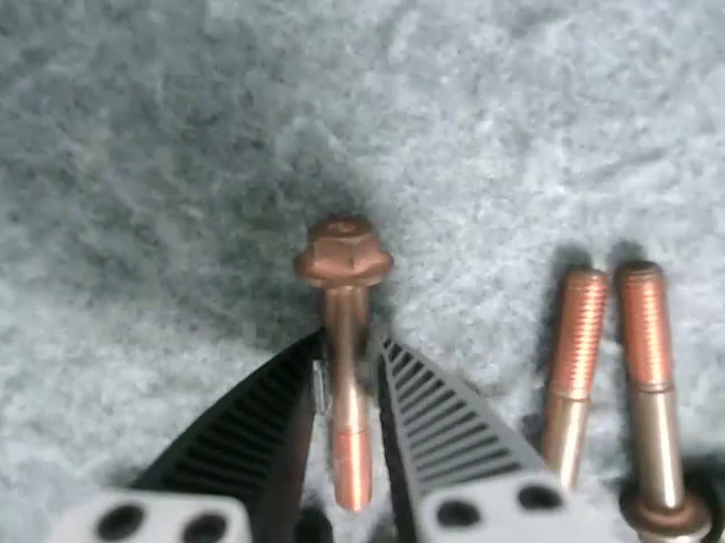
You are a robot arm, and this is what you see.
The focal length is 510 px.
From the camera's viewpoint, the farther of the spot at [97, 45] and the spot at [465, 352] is the spot at [465, 352].
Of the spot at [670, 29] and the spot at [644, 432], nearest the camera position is the spot at [670, 29].
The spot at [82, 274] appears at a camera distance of 0.11 m.
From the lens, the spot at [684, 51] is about 0.10 m away.
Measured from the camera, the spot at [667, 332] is 0.11 m away.
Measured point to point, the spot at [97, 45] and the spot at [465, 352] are 0.10 m apart.
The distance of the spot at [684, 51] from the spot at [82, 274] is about 0.13 m.
